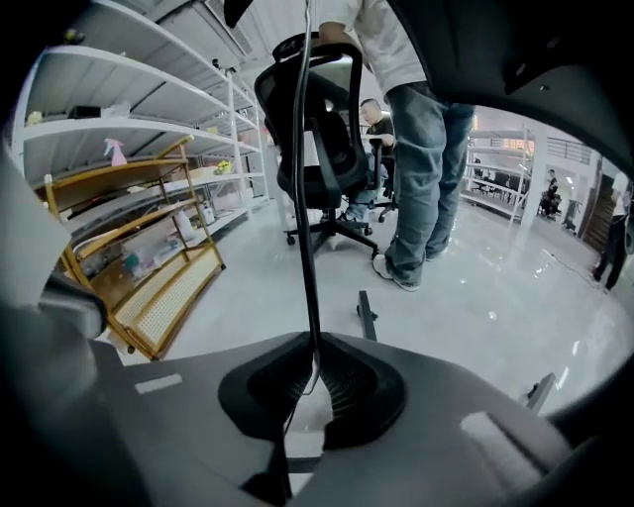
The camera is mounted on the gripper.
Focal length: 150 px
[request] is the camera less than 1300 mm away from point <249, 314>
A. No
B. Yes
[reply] B. Yes
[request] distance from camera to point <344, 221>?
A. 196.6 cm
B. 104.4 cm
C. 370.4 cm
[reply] B. 104.4 cm
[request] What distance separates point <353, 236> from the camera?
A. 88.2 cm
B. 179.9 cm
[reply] A. 88.2 cm
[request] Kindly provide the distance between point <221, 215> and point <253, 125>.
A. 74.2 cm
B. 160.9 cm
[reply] B. 160.9 cm
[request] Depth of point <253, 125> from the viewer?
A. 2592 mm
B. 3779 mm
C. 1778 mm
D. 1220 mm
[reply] C. 1778 mm
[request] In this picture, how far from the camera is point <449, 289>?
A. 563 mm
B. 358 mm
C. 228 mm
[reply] A. 563 mm
